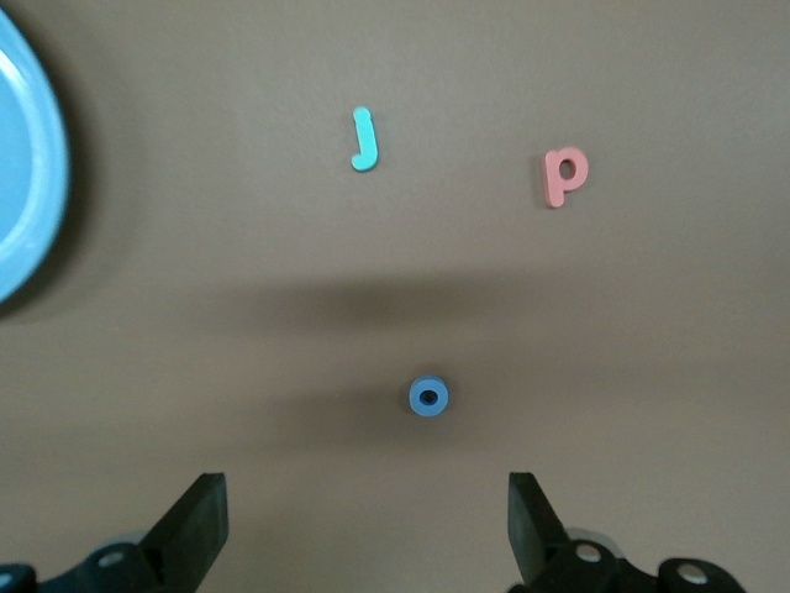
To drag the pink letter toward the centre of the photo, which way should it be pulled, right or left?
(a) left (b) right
(a) left
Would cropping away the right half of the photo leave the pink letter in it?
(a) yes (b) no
(b) no
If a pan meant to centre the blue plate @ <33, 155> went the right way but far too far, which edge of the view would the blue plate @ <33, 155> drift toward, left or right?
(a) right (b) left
(a) right
